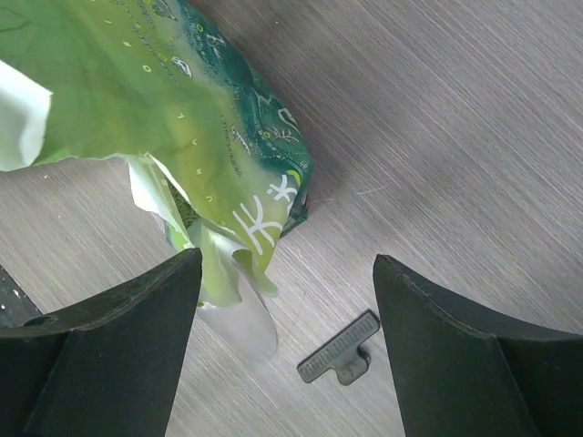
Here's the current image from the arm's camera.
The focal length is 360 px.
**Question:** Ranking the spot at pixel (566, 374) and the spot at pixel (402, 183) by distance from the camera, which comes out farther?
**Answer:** The spot at pixel (402, 183)

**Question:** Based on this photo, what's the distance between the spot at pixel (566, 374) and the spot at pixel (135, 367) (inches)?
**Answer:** 3.5 inches

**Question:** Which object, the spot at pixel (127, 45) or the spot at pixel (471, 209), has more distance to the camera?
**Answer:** The spot at pixel (471, 209)

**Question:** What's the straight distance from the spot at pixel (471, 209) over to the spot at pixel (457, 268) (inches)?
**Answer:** 2.2 inches

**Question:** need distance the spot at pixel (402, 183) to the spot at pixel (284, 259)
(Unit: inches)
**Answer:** 5.5 inches

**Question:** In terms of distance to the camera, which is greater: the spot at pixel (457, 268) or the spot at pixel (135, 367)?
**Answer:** The spot at pixel (457, 268)

